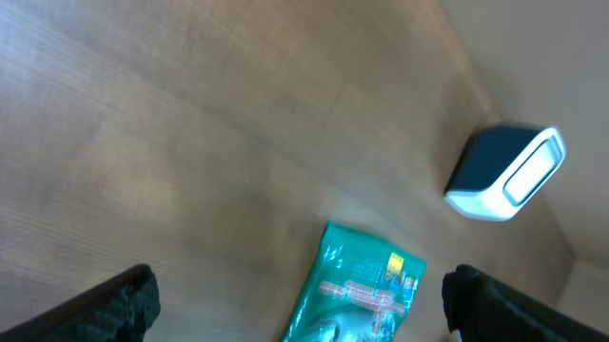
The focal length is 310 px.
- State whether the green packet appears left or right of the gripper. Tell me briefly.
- Measured against the claw, the green packet lies right.
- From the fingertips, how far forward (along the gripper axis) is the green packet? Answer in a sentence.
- Measured along the approach axis, the fingertips are short of the green packet by 16.3 cm.
